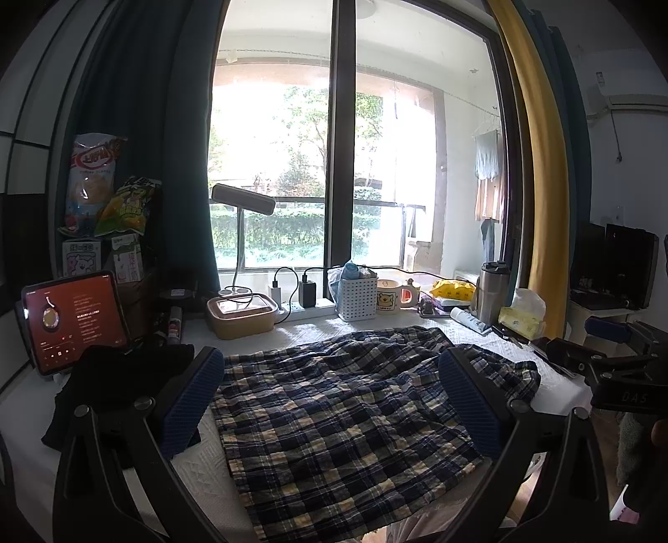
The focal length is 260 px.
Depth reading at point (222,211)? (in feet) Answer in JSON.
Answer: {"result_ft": 6.3}
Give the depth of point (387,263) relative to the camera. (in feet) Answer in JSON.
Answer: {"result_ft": 8.1}
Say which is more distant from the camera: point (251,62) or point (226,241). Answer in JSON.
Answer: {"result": "point (226,241)"}
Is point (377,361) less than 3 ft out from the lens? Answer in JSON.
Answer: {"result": true}
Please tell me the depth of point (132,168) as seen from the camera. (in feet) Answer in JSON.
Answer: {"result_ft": 1.7}
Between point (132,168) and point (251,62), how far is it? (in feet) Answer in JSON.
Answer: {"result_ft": 4.4}
